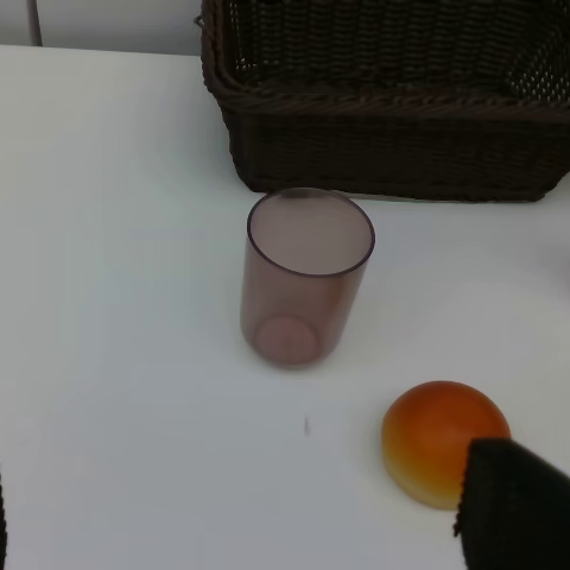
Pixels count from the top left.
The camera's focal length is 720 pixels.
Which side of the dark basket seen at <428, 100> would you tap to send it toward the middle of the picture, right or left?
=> Right.
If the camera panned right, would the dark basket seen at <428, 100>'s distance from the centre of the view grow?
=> No.
